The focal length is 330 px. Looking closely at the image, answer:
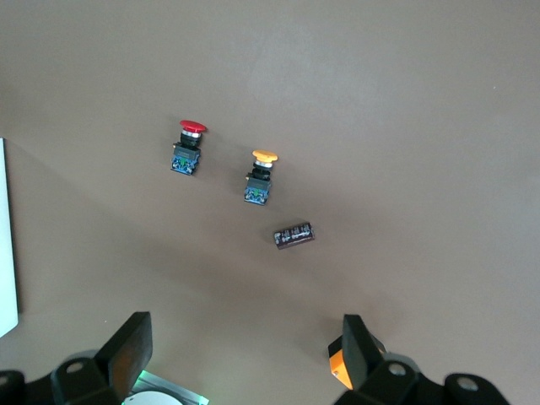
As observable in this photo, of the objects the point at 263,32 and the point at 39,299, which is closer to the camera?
the point at 263,32

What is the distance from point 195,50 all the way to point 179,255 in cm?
33.2

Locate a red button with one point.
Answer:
(187, 148)

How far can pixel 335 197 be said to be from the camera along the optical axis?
523 mm

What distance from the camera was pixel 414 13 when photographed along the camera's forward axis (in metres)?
0.449

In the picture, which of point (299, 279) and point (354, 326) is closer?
point (354, 326)

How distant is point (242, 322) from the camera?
0.594 meters

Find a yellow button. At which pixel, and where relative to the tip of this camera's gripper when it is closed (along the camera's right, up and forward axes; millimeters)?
[261,179], offset (-6, 97, 336)

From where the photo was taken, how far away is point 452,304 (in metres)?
0.558

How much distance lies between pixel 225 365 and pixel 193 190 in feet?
1.134

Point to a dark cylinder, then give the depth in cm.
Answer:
(294, 235), 52.4 cm

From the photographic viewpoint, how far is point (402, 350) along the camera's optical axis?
0.588 meters

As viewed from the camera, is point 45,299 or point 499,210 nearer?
point 499,210

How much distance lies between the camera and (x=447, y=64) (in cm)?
46.3

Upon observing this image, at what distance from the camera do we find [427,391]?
0.101 m

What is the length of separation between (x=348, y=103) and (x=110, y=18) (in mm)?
372

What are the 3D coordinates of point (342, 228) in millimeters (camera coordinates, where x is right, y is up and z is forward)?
(115, -40, 536)

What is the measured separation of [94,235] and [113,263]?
6.0 cm

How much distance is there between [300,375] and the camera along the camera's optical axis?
616 mm

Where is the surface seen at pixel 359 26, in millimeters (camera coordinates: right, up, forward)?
(123, 250, 457)
